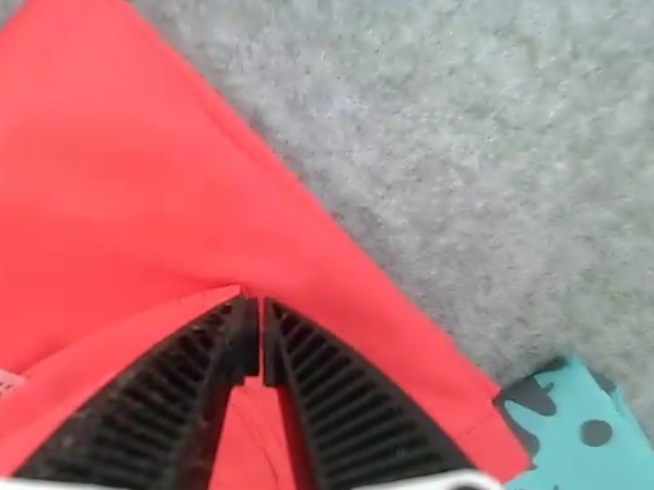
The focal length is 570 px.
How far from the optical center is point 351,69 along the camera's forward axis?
15.2 cm

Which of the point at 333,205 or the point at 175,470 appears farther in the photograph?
the point at 333,205

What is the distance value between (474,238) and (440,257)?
0.011 meters

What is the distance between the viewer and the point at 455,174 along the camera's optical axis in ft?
0.545

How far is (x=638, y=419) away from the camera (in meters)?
0.207

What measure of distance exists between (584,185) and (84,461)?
15.0cm

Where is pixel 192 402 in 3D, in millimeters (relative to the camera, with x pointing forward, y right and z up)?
(98, -23, -27)

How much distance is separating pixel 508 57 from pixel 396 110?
3.2cm

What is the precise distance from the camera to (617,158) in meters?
0.171

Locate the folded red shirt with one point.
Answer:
[84,218]

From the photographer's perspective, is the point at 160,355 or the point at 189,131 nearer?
the point at 160,355

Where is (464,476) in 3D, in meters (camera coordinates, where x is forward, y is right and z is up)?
(0.082, 0.019, -0.032)

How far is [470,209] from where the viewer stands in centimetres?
17.1

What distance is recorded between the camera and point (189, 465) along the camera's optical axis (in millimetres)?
90

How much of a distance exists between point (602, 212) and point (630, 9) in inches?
2.20

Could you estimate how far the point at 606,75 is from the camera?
0.161 m

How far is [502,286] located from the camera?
18.1 centimetres

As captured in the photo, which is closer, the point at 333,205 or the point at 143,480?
the point at 143,480
